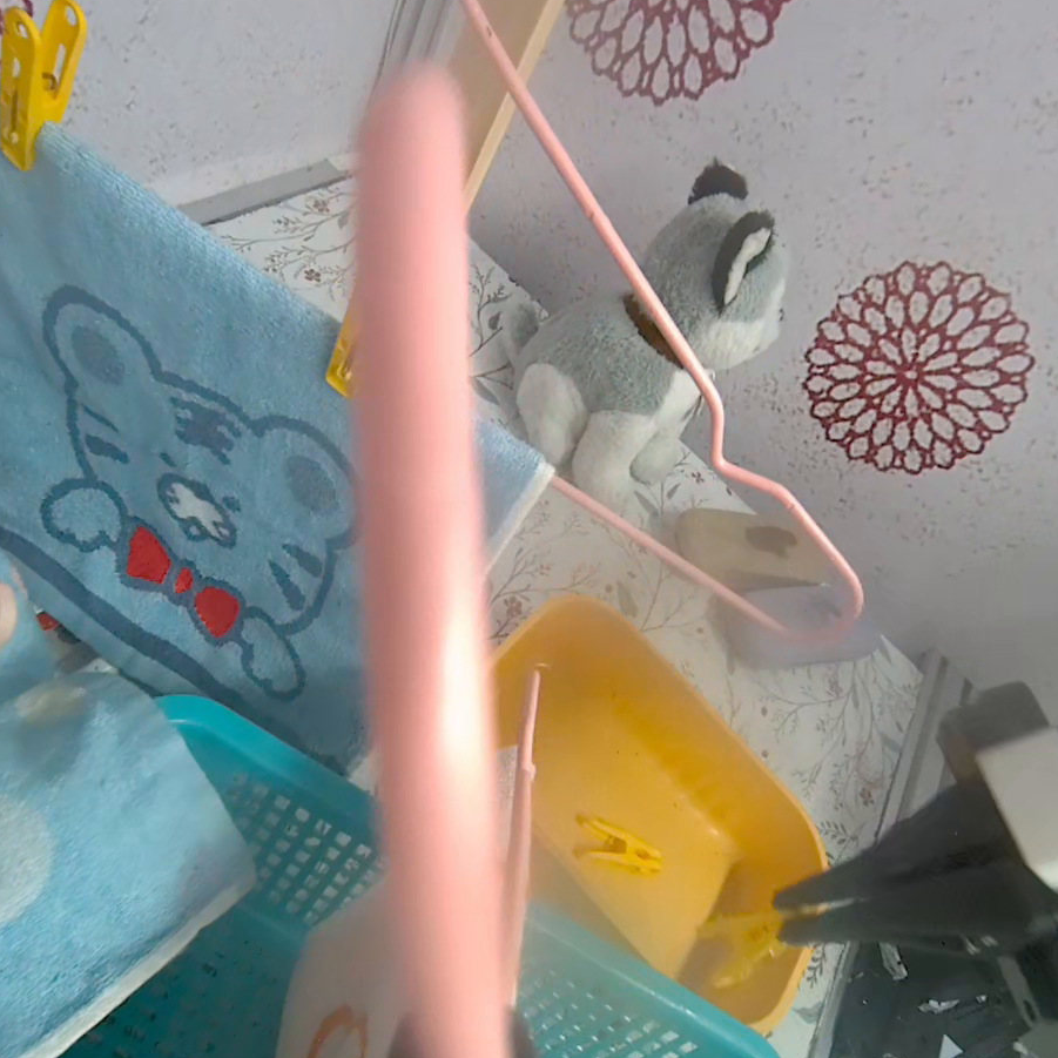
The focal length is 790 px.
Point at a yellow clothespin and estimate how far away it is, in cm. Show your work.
Location: (36, 56)
Opposite edges: (31, 167), (45, 22)
Size in pixels = √((45 - 31)² + (167 - 22)²) = 146 px
Actual size ≈ 4.7 cm
Distance from the camera = focal length × actual size / size in pixels = 790 × 4.7 / 146 = 25.4 cm
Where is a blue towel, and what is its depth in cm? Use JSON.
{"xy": [53, 849], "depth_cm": 27.7}
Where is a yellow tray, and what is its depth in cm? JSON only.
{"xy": [640, 761], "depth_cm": 54.9}
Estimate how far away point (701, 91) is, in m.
0.649
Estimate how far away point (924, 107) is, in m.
0.572
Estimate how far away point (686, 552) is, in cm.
66.3
